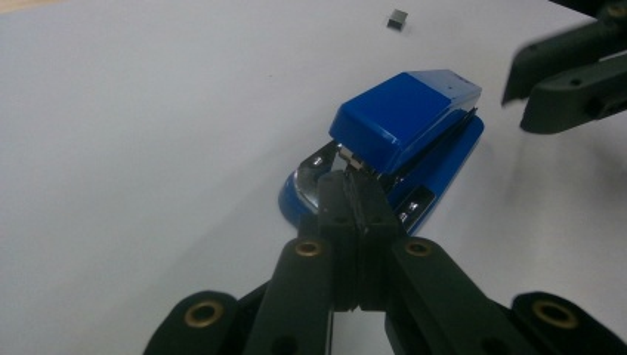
Prompt: I want to know how far pixel (x=432, y=77) is from the camera. Give it in millimeters. No need to be exact. Use a full sentence.
Response: In camera coordinates, pixel (x=432, y=77) has a depth of 125 millimetres.

Prompt: Say which is more distant from the camera: pixel (x=506, y=151) or pixel (x=400, y=206). Use a full sentence.
Response: Of the two, pixel (x=506, y=151) and pixel (x=400, y=206), the farther is pixel (x=506, y=151).

Prompt: What is the distance between pixel (x=400, y=206) and pixel (x=117, y=231), measured point to point, in millimeters? No need to be exact. Use a full sentence.
Response: Pixel (x=400, y=206) and pixel (x=117, y=231) sit about 112 millimetres from each other.

